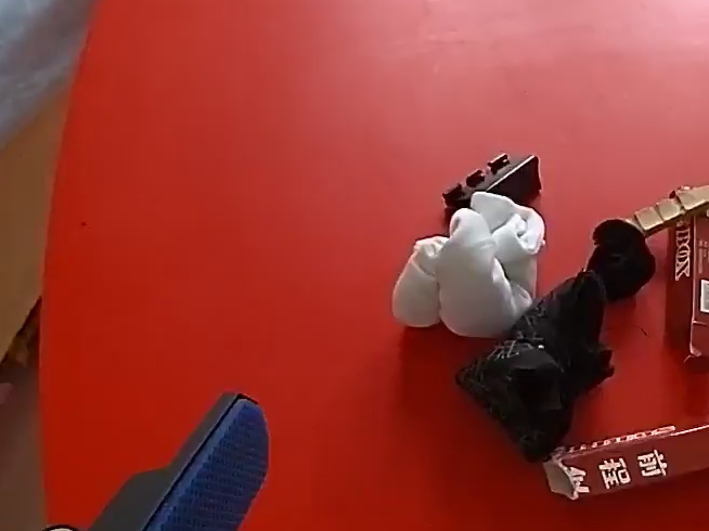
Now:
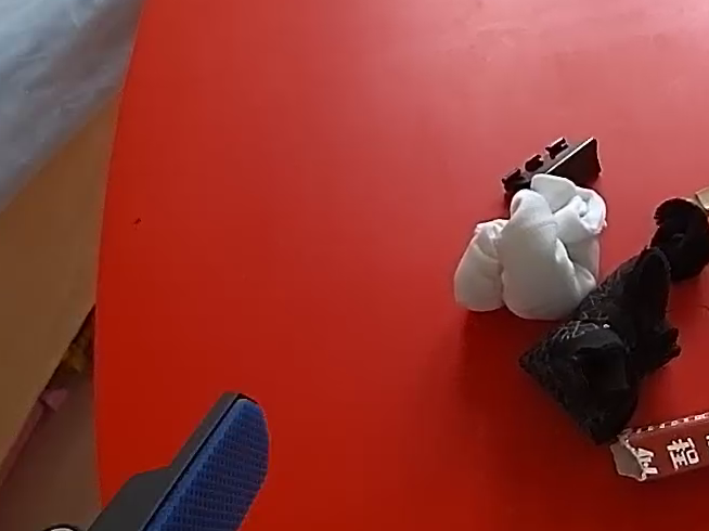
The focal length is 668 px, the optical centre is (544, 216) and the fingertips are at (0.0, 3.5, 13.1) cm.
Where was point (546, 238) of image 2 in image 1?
[484, 258]
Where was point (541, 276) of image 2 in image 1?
[478, 295]
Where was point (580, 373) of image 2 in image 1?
[514, 392]
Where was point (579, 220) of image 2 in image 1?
[517, 239]
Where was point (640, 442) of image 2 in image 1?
[572, 461]
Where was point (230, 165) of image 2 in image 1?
[177, 168]
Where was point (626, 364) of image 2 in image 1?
[560, 384]
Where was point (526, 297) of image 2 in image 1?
[462, 315]
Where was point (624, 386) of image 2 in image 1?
[558, 405]
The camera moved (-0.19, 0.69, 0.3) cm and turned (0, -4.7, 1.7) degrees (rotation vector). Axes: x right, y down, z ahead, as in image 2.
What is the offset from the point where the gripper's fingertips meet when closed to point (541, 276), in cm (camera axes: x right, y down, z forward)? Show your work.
In image 1: (478, 295)
Lens distortion: small
Without the rotation = (478, 295) rotated by (0, 4.7, -1.7) degrees = (535, 296)
Shift in y = 296 - 276 = 20 px
Pixels from centre = 296 - 216 = 80 px
Depth = (focal length · move down - pixels from centre · move ahead) / shift = (668 · 0.69 - 80 · 0.3) / 20 = (460.92 - 24) / 20 = 436.92 / 20 = 21.8 cm
Right of the camera = (x - centre x) · depth / focal length = (541 - 544) · 21.8 / 668 = -0.1 cm
Down from the camera = (y - centre y) · depth / focal length = (276 - 216) · 21.8 / 668 = 2.0 cm
Offset = (right, down, depth) - fingertips = (-0.1, 2.0, 21.8) - (0.0, 3.5, 13.1) = (-0.1, -1.5, 8.7) cm
Would the fingertips close on that exact spot? no
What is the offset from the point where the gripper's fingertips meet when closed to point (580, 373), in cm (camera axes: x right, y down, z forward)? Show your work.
In image 1: (514, 392)
Lens distortion: small
Without the rotation = (514, 392) rotated by (0, 4.7, -1.7) degrees = (574, 392)
Shift in y = 392 - 373 = 19 px
Pixels from centre = 392 - 216 = 176 px
Depth = (focal length · move down - pixels from centre · move ahead) / shift = (668 · 0.69 - 176 · 0.3) / 19 = (460.92 - 52.8) / 19 = 408.12 / 19 = 21.5 cm
Right of the camera = (x - centre x) · depth / focal length = (580 - 544) · 21.5 / 668 = 1.2 cm
Down from the camera = (y - centre y) · depth / focal length = (373 - 216) · 21.5 / 668 = 5.1 cm
Offset = (right, down, depth) - fingertips = (1.2, 5.1, 21.5) - (0.0, 3.5, 13.1) = (1.2, 1.6, 8.4) cm
Would the fingertips close on that exact spot? no
